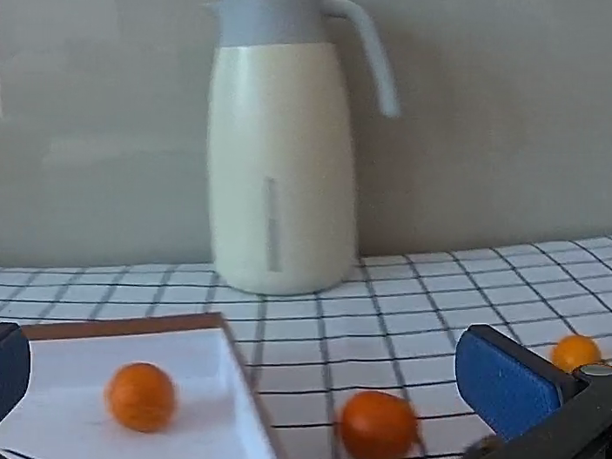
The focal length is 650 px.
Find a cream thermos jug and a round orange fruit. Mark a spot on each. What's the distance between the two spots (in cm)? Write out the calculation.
Cream thermos jug: at (281, 182), depth ≈ 55.0 cm
Round orange fruit: at (141, 399), depth ≈ 34.1 cm
Gap across the image ≈ 14.6 cm
Depth gap = 55.0 - 34.1 = 20.9 cm
Distance = √(gap across the image² + depth gap²) = √(14.6² + 20.9²) = 25.5 cm
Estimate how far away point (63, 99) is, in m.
0.680
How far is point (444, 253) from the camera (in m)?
0.656
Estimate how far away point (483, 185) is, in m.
0.664
